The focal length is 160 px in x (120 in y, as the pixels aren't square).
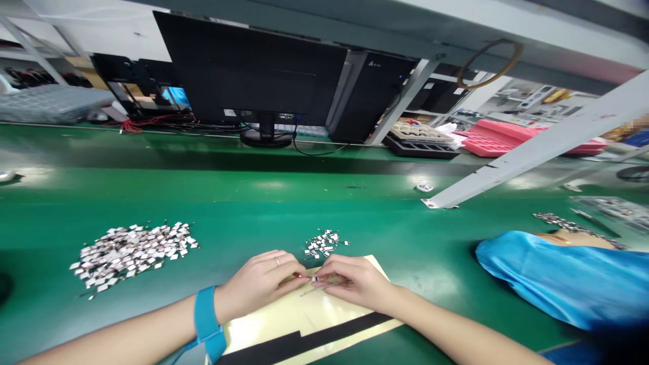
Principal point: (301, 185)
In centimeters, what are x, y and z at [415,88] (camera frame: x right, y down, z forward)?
(36.1, -40.9, 50.0)

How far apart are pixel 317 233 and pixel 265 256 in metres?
0.123

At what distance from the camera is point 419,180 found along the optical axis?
0.525 meters

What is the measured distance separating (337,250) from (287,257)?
0.383ft

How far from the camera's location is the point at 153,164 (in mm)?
631

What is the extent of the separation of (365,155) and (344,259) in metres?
0.563

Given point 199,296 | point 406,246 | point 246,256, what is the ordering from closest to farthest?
point 199,296
point 246,256
point 406,246

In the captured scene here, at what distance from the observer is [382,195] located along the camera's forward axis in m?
0.442

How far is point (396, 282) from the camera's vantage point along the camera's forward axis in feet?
0.857

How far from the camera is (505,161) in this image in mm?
309

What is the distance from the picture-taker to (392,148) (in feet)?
2.214

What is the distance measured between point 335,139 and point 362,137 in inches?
4.50

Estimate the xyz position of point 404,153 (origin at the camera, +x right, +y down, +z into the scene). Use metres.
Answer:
(0.419, -0.177, 0.644)

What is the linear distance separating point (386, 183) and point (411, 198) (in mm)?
85

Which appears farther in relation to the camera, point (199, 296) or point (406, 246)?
point (406, 246)

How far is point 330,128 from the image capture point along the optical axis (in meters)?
0.687

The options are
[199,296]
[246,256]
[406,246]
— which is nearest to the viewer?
[199,296]

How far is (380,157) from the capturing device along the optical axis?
0.653 metres

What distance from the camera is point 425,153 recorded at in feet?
2.141

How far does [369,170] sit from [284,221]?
443 mm

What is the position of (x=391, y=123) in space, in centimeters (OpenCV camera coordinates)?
(35.0, -31.8, 61.3)

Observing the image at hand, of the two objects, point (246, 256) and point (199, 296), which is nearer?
point (199, 296)
